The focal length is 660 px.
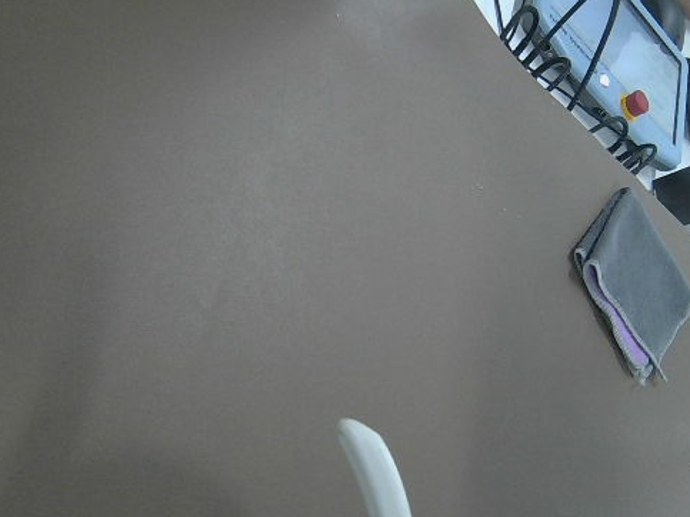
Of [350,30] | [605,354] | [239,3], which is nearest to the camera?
[239,3]

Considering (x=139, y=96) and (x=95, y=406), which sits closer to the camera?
(x=95, y=406)

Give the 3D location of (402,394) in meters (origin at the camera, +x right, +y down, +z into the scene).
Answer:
(0.032, 0.076, 0.366)

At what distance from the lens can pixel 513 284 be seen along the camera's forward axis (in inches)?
17.84

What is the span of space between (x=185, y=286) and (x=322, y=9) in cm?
20.3

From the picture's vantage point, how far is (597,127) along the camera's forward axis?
65.8cm

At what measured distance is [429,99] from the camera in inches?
17.72

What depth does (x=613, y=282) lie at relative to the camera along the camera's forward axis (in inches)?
20.26

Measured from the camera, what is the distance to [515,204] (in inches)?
18.85

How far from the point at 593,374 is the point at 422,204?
0.633 feet

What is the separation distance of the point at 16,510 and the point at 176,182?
6.06 inches

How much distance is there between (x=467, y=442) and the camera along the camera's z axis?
38.8cm

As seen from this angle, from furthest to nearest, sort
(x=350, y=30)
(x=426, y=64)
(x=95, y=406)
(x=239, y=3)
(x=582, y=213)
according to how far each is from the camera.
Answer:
(x=582, y=213) → (x=426, y=64) → (x=350, y=30) → (x=239, y=3) → (x=95, y=406)

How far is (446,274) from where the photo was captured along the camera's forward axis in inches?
16.34

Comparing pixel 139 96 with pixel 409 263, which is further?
pixel 409 263

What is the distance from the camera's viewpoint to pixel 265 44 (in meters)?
0.375

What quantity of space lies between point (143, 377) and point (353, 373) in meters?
0.113

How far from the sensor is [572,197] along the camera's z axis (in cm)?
53.0

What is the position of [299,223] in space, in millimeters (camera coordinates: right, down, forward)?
(-24, -18, 355)

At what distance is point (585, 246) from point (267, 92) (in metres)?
0.282

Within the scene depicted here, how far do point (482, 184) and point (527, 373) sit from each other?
0.133 meters

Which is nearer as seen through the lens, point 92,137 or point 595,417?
point 92,137

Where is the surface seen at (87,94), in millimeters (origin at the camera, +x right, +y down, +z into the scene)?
(-114, -72, 303)
